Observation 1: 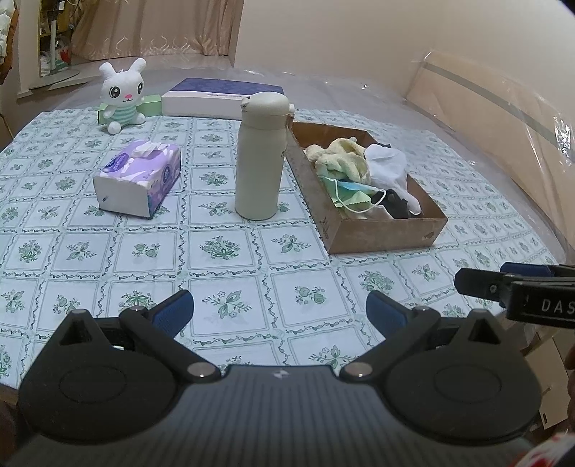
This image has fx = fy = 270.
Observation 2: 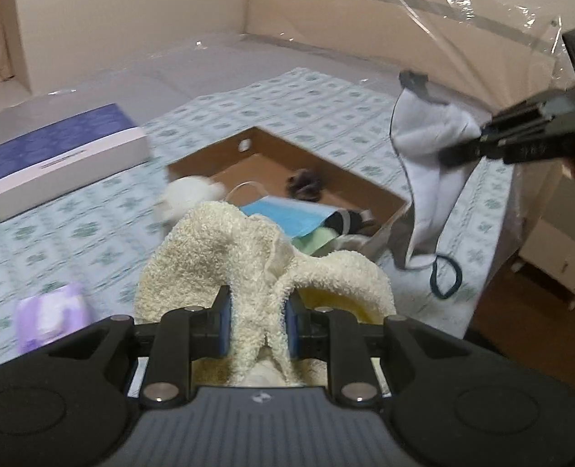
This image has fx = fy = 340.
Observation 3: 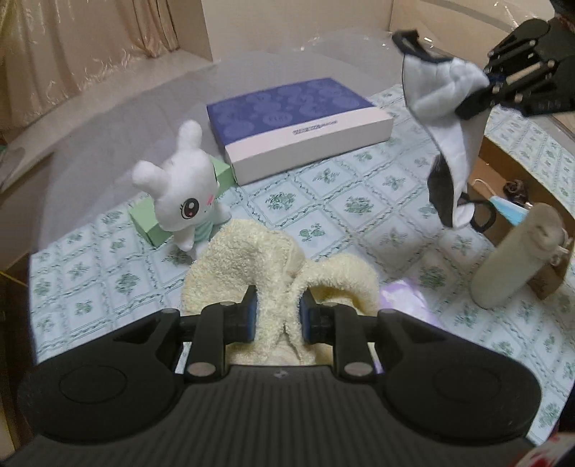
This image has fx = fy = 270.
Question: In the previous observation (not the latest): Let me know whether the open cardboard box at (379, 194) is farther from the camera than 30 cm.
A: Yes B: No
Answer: A

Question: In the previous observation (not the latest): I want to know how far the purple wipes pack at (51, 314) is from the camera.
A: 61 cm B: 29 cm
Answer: B

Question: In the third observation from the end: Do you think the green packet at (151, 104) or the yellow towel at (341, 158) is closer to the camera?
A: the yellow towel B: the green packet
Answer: A

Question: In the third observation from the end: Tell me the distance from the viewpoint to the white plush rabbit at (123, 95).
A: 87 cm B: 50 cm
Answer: B

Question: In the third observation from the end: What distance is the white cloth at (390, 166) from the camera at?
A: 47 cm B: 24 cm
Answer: A

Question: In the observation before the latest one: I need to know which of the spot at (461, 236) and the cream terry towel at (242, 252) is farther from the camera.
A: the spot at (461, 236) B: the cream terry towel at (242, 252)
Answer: A

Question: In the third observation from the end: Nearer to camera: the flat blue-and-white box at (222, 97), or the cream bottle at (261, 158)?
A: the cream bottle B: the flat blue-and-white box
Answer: A

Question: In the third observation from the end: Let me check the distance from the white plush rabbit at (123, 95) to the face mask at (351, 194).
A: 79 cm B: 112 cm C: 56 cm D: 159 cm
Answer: C

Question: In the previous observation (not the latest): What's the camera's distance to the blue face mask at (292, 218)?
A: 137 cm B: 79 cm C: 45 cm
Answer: C

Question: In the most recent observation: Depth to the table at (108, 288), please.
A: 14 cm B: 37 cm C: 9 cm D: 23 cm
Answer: B

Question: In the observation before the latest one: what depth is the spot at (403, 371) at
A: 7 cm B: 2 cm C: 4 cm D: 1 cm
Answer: A

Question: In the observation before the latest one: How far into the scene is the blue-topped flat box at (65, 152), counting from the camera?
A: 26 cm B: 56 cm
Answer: B

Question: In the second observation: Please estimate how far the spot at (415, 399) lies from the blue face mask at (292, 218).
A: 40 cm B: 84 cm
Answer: A

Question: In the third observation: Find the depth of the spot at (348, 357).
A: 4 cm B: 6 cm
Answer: B

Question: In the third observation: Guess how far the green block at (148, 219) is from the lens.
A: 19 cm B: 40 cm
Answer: B

